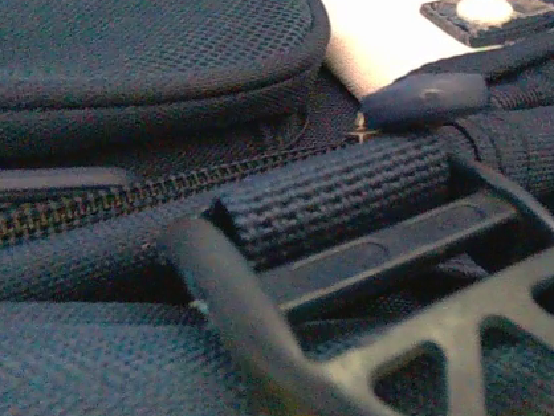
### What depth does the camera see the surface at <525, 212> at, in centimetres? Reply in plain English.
The estimated depth of the surface at <525, 212> from the camera is 6.4 cm.

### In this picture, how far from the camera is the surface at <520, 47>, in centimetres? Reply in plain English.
From the viewpoint of this photo, the surface at <520, 47> is 11.3 cm away.

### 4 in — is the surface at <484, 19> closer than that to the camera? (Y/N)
N

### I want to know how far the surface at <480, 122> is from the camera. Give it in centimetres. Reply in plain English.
The surface at <480, 122> is at a depth of 8.4 cm.

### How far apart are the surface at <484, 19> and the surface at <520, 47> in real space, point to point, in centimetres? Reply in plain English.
The distance separating the surface at <484, 19> and the surface at <520, 47> is roughly 1.6 cm.

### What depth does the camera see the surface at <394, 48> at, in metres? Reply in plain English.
The surface at <394, 48> has a depth from the camera of 0.126 m.

